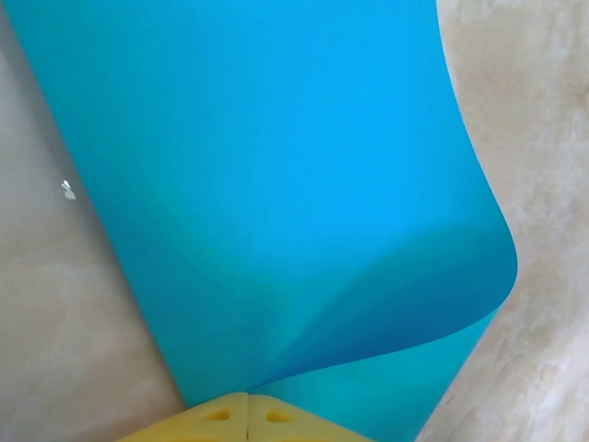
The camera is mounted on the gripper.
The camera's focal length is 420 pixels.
Operator: need to line up on the teal-blue sheet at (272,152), how much each way
Robot: 4 mm right; 54 mm up.
